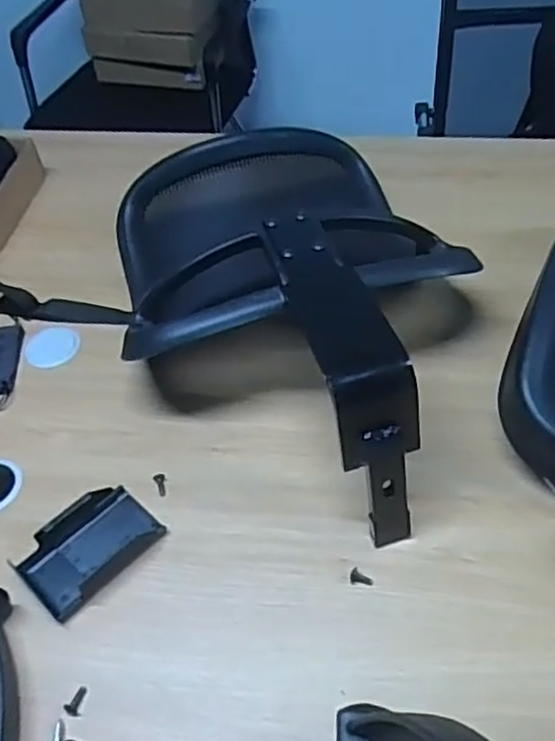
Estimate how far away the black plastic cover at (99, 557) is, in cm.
68.6
